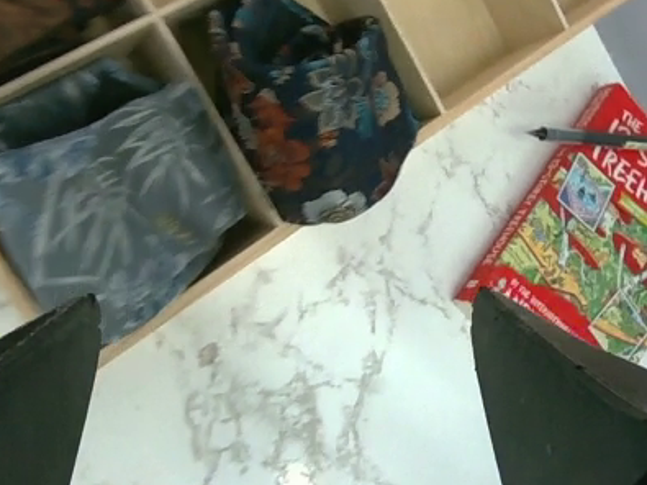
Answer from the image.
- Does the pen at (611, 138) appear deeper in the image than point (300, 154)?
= Yes.
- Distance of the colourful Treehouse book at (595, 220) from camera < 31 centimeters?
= No.
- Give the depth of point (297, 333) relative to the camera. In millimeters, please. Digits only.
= 349
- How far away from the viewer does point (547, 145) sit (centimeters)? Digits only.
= 43.4
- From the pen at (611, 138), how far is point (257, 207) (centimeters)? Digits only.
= 26.1
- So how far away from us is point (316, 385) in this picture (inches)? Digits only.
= 13.9
